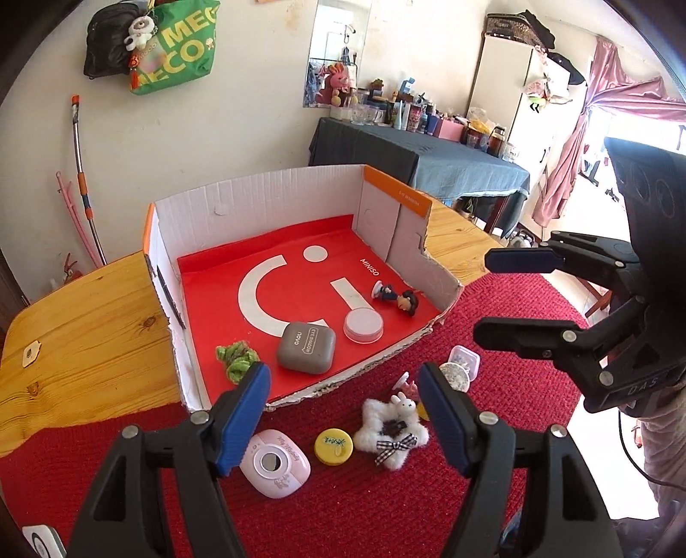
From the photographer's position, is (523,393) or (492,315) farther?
(492,315)

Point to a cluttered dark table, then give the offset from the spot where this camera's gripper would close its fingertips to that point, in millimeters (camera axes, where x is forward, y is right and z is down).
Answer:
[429,158], offset (643, 293, -510)

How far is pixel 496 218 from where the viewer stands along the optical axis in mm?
1528

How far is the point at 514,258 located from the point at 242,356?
8.81 inches

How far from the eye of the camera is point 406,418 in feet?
0.65

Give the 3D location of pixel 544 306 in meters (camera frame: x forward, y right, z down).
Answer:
(0.350, 0.339, 0.014)

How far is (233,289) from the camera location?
292 millimetres

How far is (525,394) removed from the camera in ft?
0.77

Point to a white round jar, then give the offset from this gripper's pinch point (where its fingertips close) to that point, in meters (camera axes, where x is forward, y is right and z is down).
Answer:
(362, 325), offset (0.130, 0.019, -0.008)

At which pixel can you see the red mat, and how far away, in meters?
(344, 514), 0.150 meters

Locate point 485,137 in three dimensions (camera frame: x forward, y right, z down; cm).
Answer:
(123.6, 88.1, -99.3)

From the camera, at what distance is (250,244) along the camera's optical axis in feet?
1.06

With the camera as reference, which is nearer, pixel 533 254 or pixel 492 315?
pixel 533 254

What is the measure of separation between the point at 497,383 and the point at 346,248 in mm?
266

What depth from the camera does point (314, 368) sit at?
21.7cm

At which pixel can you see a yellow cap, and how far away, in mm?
(334, 445), 179 mm

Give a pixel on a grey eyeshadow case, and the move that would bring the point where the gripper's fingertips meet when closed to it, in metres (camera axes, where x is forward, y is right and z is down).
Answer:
(305, 347), offset (0.094, -0.033, 0.008)

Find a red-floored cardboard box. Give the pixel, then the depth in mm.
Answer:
(256,206), 301 mm

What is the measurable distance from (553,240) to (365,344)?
19.8 cm

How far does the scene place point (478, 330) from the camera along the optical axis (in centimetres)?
12.0

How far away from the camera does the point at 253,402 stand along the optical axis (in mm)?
94

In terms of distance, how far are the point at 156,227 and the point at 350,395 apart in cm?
25.5

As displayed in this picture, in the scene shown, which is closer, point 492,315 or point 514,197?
point 492,315
